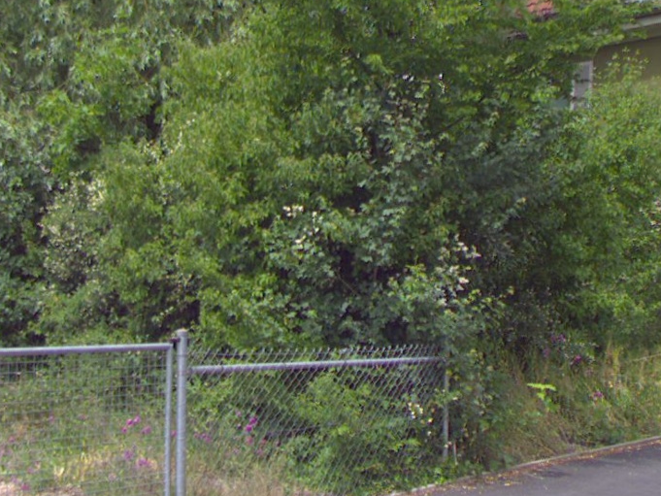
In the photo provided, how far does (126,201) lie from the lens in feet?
31.1

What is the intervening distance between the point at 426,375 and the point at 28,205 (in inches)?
266

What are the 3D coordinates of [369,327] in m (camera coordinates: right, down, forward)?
(0.28, 0.61, 7.81)

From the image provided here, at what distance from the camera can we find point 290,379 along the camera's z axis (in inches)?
306

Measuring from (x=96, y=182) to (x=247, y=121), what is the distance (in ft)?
10.4

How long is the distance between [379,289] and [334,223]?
68 cm

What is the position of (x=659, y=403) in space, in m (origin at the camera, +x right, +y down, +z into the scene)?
(3.40, 1.58, 10.74)

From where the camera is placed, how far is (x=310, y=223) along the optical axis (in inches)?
303

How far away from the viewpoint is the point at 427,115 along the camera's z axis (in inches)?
335

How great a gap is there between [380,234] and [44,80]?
7219mm

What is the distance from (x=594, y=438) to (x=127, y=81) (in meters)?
7.26

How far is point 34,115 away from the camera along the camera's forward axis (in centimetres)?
1250

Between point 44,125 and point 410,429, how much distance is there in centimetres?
740

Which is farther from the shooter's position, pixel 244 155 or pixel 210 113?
pixel 210 113

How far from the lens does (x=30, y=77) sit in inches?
518

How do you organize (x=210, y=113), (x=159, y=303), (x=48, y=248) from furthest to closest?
1. (x=48, y=248)
2. (x=159, y=303)
3. (x=210, y=113)

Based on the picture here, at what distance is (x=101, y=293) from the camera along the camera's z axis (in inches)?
430

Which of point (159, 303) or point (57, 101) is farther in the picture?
point (57, 101)

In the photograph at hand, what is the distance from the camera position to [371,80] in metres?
8.94

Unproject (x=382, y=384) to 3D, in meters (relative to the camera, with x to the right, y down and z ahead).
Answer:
(0.38, 1.01, 7.53)

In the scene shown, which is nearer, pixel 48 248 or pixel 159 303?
pixel 159 303

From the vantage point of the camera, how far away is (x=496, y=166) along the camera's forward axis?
7930 millimetres

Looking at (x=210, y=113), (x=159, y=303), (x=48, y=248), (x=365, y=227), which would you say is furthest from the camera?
(x=48, y=248)
